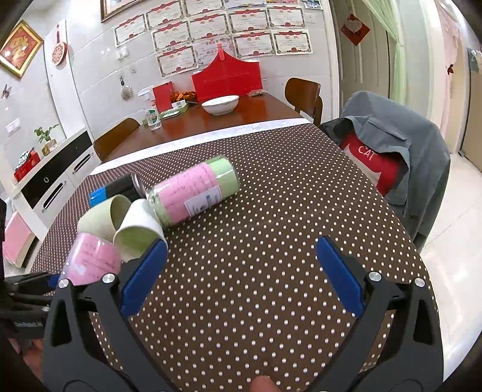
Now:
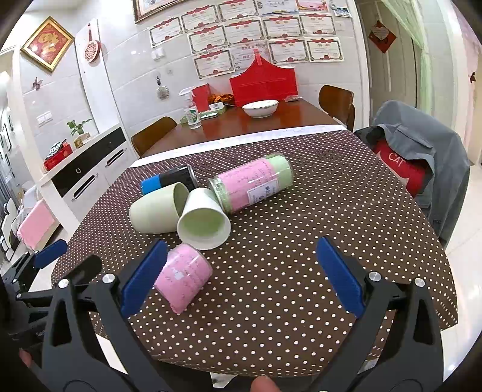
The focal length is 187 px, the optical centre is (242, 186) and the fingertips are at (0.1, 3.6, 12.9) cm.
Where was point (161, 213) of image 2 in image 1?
[101, 229]
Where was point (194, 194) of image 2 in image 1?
[131, 208]
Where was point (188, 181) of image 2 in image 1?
[132, 191]
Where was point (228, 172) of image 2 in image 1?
[165, 181]
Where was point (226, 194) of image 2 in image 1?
[162, 207]
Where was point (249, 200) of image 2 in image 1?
[189, 212]
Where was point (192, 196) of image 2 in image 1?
[129, 210]
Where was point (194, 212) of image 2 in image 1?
[127, 229]
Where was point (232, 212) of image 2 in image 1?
[171, 225]
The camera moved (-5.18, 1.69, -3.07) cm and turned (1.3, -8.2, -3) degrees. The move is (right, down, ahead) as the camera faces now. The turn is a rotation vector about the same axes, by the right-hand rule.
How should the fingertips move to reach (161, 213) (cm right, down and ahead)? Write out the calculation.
Match in image 1: (101, 229)
Lens distortion: too large to triangulate
Estimated depth ≈ 26.5 cm
Right of the camera ≈ -12.4 cm
Down from the camera ≈ 4.2 cm
From the fingertips = (right, down, depth) − fingertips = (-12.4, 4.2, 26.5) − (0.1, 3.6, 12.9) = (-12.5, 0.6, 13.6) cm
If I closed now, would that point be between the fingertips? no
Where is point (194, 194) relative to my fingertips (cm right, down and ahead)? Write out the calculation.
Match in image 1: (131, 208)
Lens distortion: too large to triangulate
Estimated depth ≈ 28.4 cm
Right of the camera ≈ -7.4 cm
Down from the camera ≈ 1.4 cm
From the fingertips = (right, down, depth) − fingertips = (-7.4, 1.4, 28.4) − (0.1, 3.6, 12.9) = (-7.5, -2.2, 15.5) cm
If I closed now, would that point be between the fingertips? no
